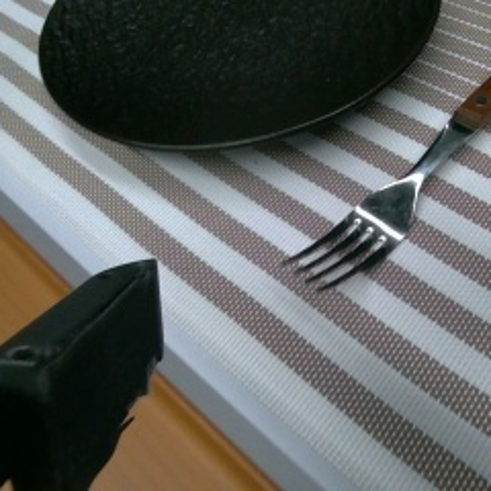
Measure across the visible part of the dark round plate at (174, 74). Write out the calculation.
True span ≈ 17.3 cm
Opposite edges: (43, 74), (397, 74)
Span in the image = 397 - 43 = 354 px
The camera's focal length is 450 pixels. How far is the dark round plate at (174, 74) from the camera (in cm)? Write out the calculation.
Distance from the camera = focal length · true span / span in the image = 450 · 17.3 / 354 = 22.0 cm
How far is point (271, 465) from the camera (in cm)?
14.5
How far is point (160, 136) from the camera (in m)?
0.194
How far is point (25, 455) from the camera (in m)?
0.061
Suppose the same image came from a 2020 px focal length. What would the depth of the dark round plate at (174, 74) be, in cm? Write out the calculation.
Distance from the camera = focal length · true span / span in the image = 2020 · 17.3 / 354 = 98.7 cm
